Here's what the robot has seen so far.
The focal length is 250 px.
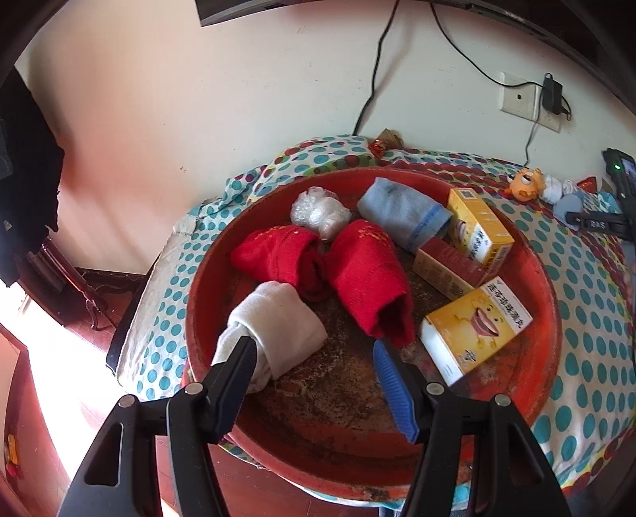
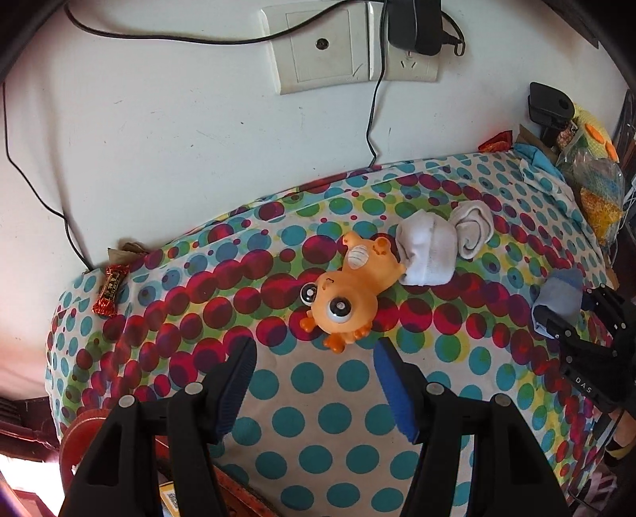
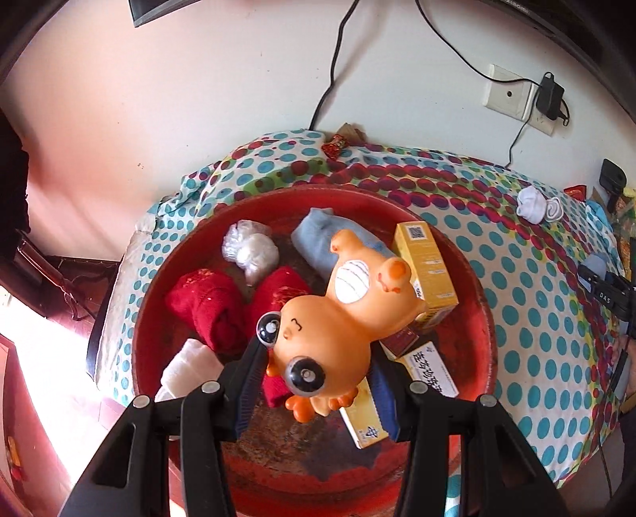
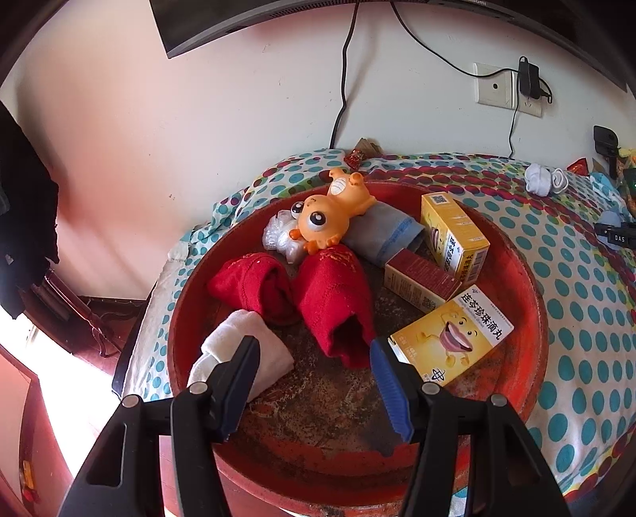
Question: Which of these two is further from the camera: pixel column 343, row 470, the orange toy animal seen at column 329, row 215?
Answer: The orange toy animal seen at column 329, row 215

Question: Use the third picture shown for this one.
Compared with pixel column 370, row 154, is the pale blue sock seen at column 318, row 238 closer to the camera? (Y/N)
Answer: Y

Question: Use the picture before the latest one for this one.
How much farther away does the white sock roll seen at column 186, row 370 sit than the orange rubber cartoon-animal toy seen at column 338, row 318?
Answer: About 0.053m

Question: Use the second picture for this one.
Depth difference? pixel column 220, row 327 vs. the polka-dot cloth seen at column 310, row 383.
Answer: About 0.026m

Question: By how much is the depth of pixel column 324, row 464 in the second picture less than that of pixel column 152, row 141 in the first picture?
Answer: 0.326m

